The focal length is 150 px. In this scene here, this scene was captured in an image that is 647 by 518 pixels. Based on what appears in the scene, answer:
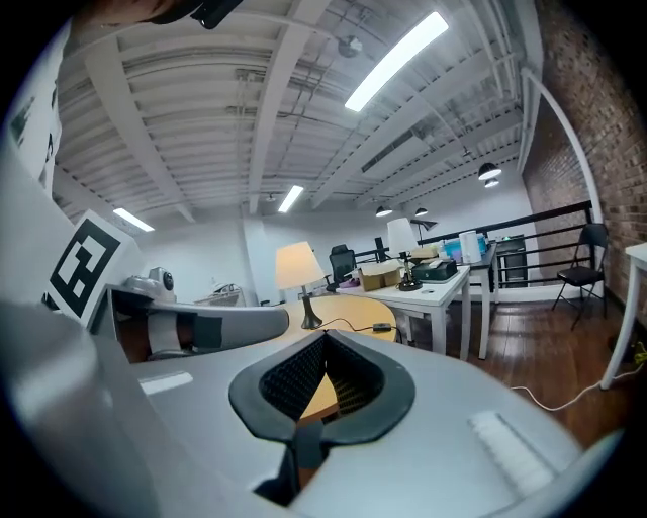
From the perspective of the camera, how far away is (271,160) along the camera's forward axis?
2.430 meters

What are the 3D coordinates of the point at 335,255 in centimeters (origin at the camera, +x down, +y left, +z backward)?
(0.9, -17.2, -294.3)

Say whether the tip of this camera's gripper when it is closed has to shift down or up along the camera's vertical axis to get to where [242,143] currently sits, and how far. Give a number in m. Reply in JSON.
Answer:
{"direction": "up", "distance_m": 1.733}

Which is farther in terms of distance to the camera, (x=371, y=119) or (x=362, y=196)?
(x=362, y=196)

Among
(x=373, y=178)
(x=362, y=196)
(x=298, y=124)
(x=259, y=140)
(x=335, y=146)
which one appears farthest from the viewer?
(x=362, y=196)

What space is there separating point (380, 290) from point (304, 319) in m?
0.491

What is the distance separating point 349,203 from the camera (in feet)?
18.098

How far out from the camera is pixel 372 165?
2.830 meters

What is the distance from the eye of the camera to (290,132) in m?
1.896

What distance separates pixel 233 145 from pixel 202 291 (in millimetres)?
3288

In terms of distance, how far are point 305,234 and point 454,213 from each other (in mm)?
5006

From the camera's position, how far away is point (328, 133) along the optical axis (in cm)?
208.5

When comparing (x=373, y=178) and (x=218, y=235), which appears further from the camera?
(x=373, y=178)

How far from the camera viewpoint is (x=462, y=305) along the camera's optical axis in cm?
79.3

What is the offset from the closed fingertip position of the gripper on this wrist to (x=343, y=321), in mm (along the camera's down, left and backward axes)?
(228, -79, -507)

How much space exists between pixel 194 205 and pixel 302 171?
2806 millimetres

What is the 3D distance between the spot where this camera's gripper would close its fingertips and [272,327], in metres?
0.033

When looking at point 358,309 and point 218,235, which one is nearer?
point 358,309

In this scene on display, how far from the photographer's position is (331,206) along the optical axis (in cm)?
513.9

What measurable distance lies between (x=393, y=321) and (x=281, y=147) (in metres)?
2.808

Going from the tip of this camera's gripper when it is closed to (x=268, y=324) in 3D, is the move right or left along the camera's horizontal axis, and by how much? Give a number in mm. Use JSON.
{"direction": "left", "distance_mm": 35}

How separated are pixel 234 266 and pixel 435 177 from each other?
21.814 feet

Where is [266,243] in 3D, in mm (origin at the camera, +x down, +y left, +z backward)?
(-314, 1610, -3933)

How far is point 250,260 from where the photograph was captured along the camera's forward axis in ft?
12.062

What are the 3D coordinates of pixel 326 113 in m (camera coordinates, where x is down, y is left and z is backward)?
(-1.969, 0.004, -1.676)

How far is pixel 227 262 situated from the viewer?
3.507 m

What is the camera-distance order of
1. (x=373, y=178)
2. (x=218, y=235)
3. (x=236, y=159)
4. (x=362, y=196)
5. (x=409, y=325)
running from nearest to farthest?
(x=409, y=325) < (x=236, y=159) < (x=218, y=235) < (x=373, y=178) < (x=362, y=196)
